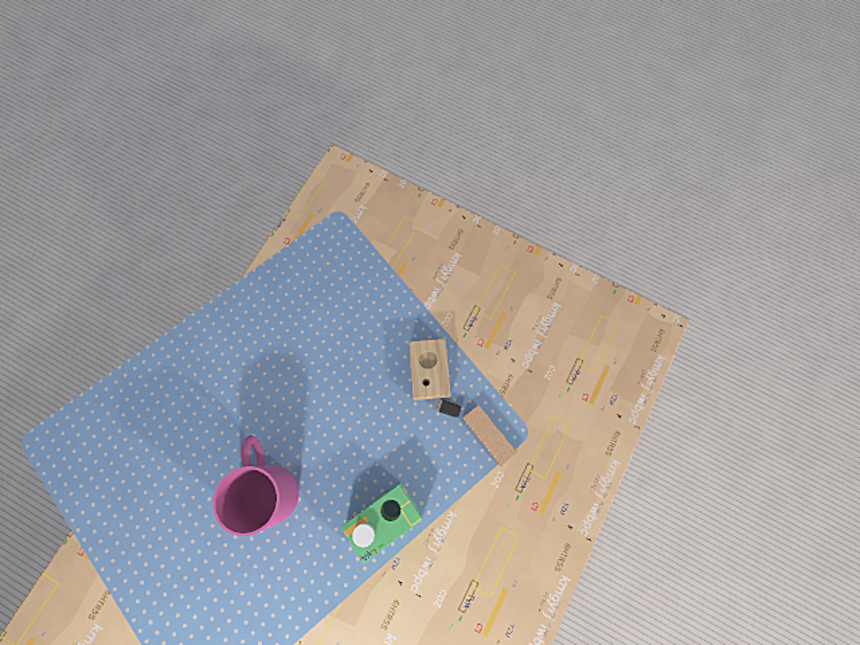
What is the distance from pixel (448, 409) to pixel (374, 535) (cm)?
18 cm
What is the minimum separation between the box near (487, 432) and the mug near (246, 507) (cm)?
23 cm
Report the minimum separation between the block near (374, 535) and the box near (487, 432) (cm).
11 cm
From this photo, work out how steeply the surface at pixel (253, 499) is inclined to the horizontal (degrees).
0 deg
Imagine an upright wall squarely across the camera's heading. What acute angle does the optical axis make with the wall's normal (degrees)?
75 deg
